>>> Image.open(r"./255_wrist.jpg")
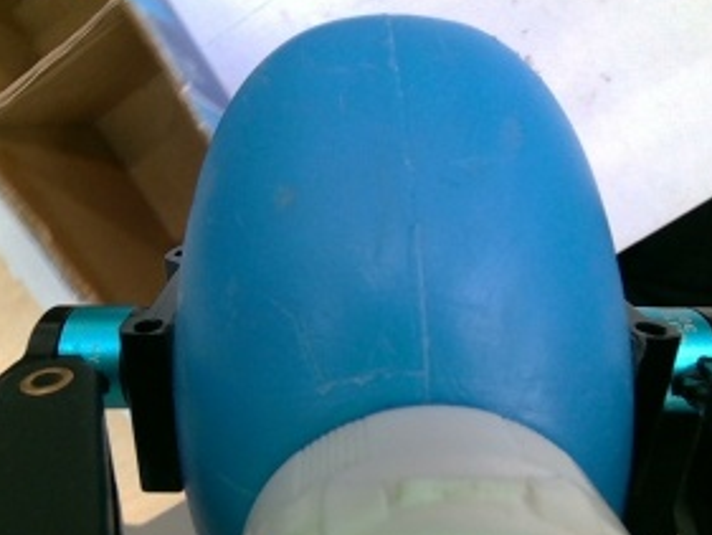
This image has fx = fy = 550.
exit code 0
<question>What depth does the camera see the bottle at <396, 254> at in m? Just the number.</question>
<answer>0.069</answer>
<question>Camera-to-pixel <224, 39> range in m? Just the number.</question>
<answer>0.387</answer>
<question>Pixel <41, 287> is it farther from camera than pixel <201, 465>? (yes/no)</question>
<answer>Yes.</answer>
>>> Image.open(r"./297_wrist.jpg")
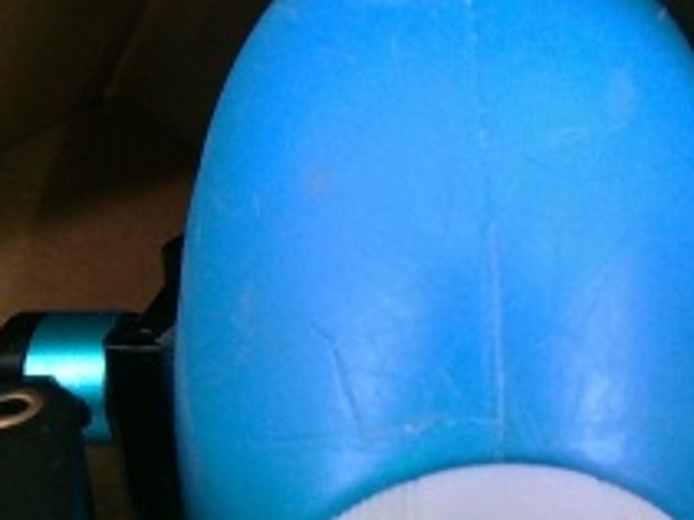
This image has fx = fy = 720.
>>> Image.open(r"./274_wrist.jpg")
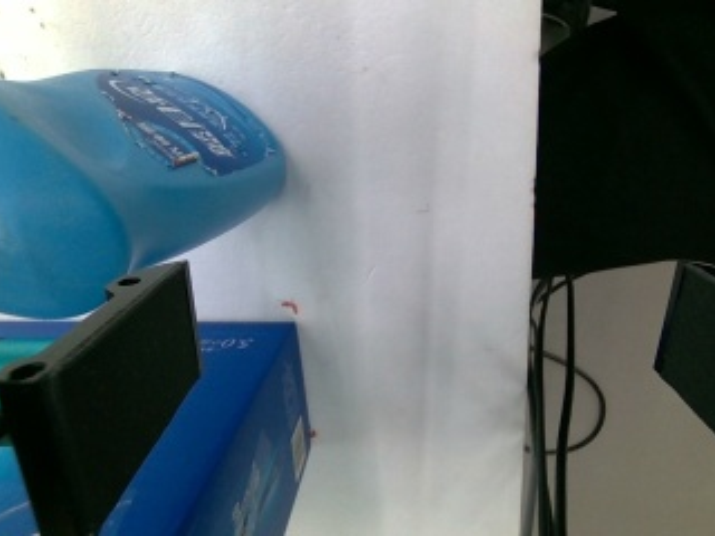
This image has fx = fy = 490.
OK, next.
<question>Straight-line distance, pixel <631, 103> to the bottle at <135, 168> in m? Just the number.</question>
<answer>0.330</answer>
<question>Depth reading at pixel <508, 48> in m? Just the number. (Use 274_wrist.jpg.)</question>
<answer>0.241</answer>
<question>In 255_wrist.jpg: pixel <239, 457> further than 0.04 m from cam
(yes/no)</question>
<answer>Yes.</answer>
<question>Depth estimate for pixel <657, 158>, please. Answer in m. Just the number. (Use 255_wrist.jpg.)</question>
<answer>0.425</answer>
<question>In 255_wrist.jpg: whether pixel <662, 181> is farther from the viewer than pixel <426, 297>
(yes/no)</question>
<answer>Yes.</answer>
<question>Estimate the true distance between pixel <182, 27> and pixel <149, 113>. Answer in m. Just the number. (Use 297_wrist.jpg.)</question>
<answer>0.027</answer>
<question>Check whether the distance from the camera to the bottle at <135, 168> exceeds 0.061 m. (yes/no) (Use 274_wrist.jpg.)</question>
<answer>Yes.</answer>
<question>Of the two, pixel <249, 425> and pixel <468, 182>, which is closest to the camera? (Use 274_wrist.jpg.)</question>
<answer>pixel <249, 425></answer>
